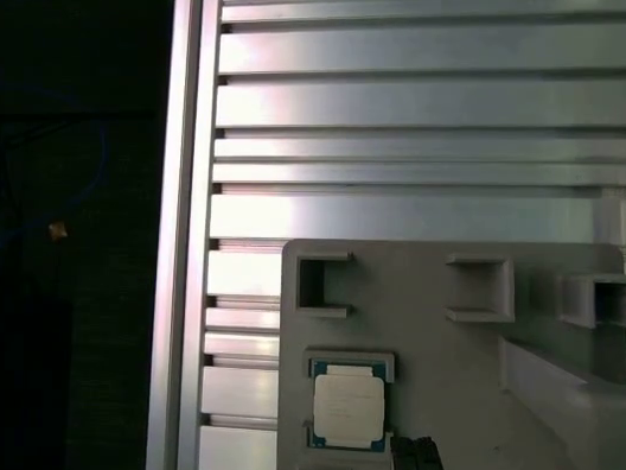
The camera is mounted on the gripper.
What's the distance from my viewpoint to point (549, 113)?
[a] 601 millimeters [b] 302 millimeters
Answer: [b] 302 millimeters
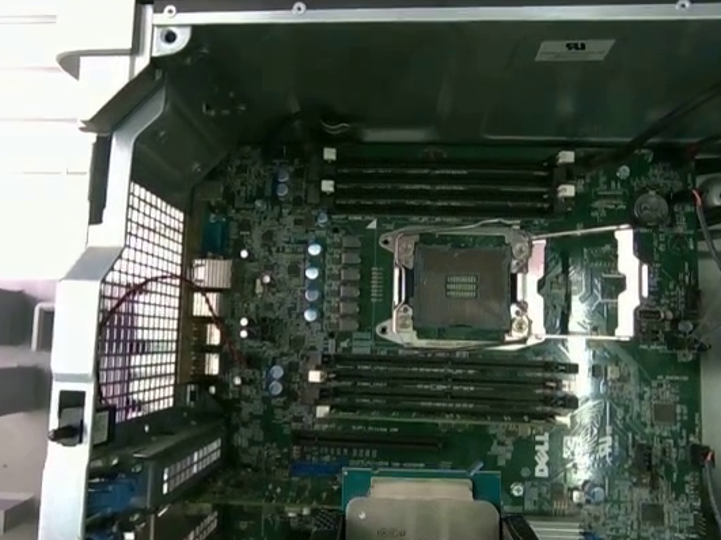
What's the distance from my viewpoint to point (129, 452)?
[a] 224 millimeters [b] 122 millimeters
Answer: [a] 224 millimeters
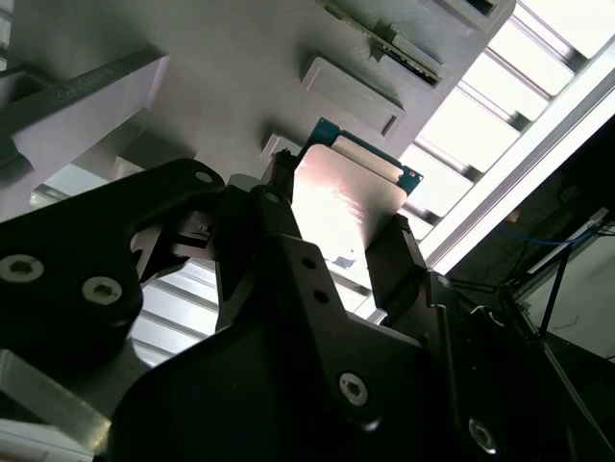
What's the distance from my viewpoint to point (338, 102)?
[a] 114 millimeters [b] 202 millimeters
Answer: [b] 202 millimeters
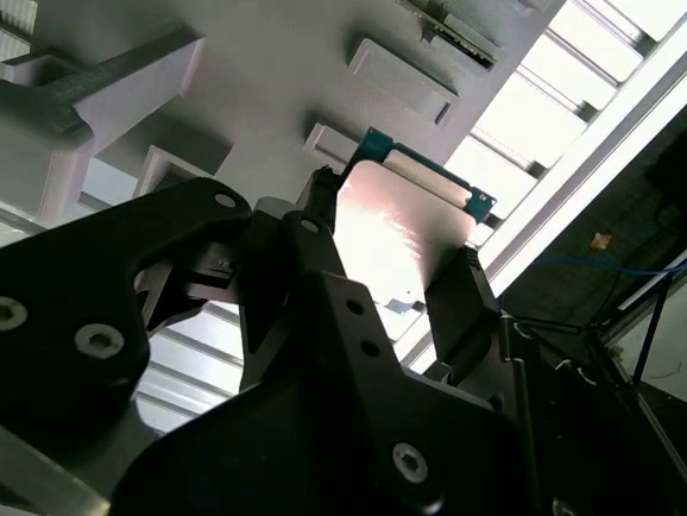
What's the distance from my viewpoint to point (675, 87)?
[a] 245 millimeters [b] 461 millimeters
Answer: [a] 245 millimeters
